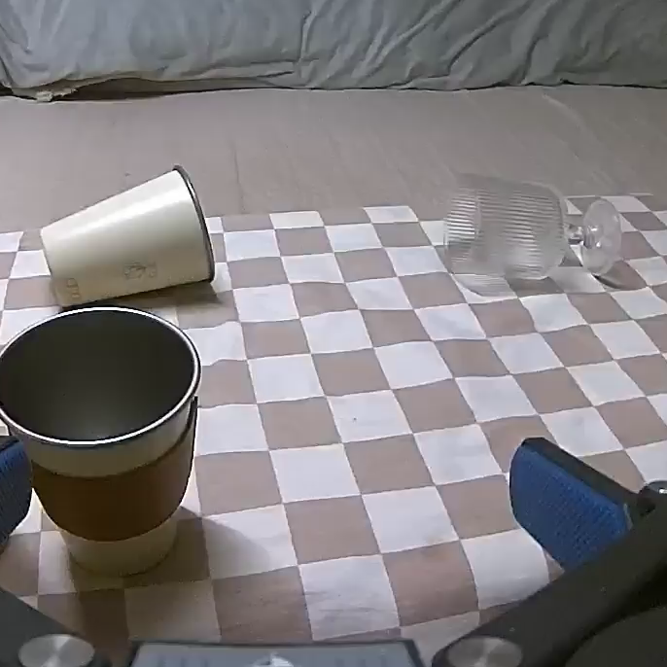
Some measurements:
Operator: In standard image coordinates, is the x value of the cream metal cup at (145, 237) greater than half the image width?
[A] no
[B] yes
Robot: [A] no
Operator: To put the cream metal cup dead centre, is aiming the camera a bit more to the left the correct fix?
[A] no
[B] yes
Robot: [B] yes
